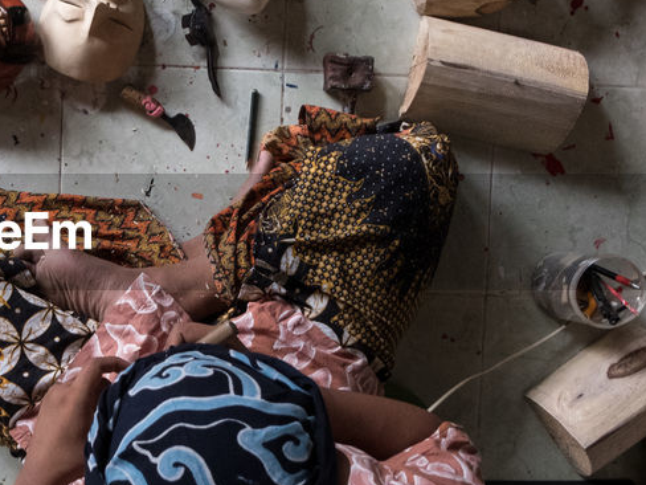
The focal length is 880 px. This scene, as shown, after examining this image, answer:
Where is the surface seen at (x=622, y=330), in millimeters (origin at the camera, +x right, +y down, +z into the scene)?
(786, 237, 2580)

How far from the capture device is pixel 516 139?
2.51m

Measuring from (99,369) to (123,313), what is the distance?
0.91 ft

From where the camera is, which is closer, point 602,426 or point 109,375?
point 109,375

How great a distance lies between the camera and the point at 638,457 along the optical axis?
2.74m

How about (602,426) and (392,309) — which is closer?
(392,309)

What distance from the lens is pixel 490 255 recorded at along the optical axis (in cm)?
261

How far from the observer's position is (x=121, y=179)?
2338 millimetres

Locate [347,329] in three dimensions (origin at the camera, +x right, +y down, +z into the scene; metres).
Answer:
(0.05, 0.19, 1.97)

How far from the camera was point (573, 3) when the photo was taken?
264 centimetres

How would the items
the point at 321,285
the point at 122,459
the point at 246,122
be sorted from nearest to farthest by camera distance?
the point at 122,459
the point at 321,285
the point at 246,122

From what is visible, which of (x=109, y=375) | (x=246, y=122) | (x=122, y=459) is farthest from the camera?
(x=246, y=122)

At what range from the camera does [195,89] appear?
7.79ft

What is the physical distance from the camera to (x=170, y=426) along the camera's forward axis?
1.06 meters

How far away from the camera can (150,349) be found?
1849 millimetres

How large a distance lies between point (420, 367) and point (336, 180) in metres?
0.79

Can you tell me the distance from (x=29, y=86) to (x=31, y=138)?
0.46ft

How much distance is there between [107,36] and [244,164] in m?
0.52

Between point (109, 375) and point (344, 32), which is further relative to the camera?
point (344, 32)

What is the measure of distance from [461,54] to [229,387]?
1.48 meters

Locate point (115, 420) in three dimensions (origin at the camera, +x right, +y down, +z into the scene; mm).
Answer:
(-274, 236, 1137)

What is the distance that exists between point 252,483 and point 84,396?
0.63 meters

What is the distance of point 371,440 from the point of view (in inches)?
70.1
